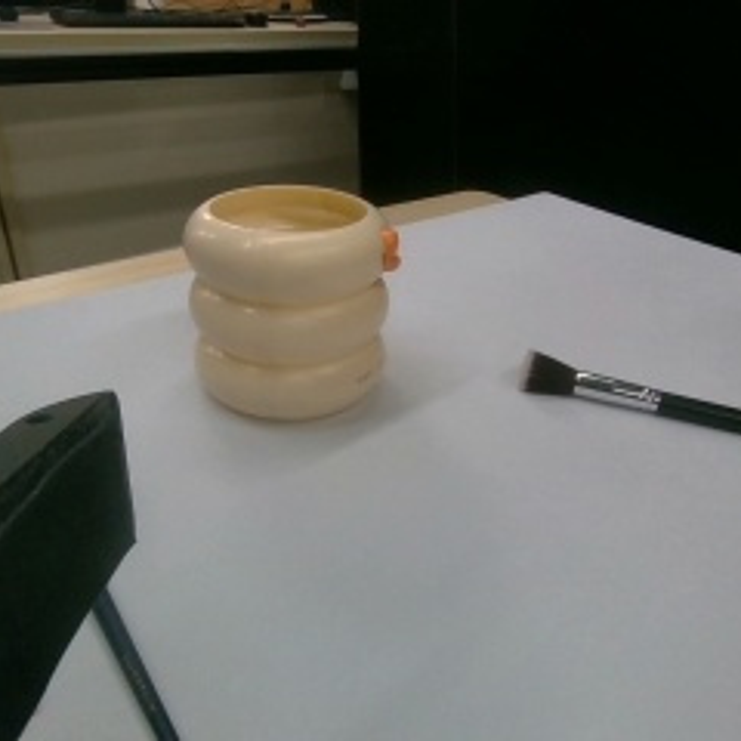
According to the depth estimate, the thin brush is 14.8 inches from the camera.
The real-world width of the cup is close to 3.8 inches.
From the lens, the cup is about 11.7 inches away.
